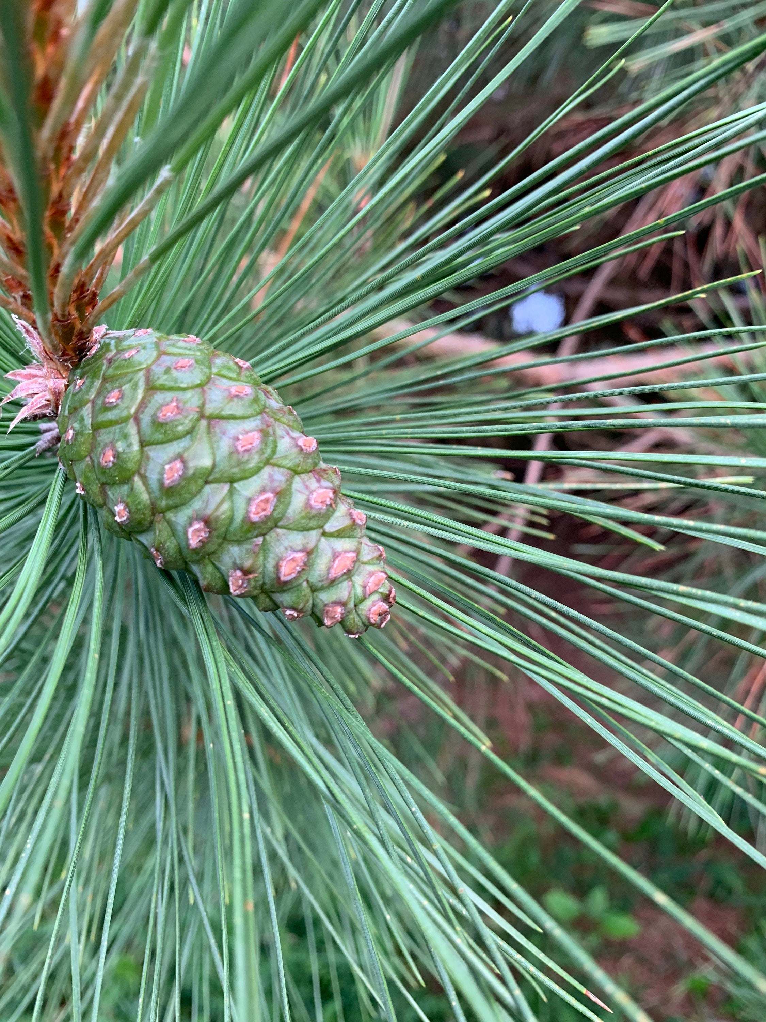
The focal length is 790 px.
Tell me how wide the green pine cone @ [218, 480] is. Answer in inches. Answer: 1.3
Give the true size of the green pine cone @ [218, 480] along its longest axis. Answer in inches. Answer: 2.6
